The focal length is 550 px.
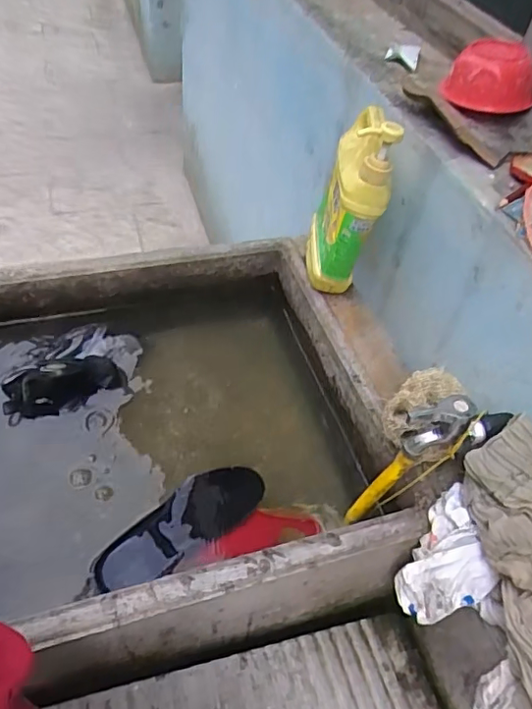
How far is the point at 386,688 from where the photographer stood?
1.883 ft

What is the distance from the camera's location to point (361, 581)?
23.27 inches

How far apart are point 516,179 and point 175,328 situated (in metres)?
0.498

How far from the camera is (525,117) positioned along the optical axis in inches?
24.67

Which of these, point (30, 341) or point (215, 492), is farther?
point (30, 341)

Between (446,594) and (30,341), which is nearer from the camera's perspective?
(446,594)

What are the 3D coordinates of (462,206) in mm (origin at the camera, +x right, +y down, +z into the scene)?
(213, -160, 597)

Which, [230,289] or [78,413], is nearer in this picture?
[78,413]

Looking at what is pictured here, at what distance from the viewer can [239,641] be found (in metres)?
0.580

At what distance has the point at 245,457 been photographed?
29.29 inches

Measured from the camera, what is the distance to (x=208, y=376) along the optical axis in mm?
804

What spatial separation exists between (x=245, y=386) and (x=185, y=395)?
9.1cm

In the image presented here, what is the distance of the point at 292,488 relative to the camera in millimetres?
716

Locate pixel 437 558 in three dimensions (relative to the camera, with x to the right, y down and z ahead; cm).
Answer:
(16.2, 19.2, 52.2)

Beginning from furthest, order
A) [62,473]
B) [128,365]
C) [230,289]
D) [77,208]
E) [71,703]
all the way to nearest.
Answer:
1. [77,208]
2. [230,289]
3. [128,365]
4. [62,473]
5. [71,703]

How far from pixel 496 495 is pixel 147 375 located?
47.2 cm

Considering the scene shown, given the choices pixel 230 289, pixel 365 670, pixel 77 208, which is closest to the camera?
pixel 365 670

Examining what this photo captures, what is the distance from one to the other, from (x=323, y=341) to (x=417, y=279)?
144mm

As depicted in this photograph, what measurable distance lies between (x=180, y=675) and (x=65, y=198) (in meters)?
1.782

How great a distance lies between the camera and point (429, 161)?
653mm

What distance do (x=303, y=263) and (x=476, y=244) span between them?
282 millimetres

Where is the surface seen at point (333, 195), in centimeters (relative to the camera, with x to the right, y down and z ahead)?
(8.8, -20.9, 72.7)

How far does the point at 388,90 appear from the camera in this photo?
2.437ft
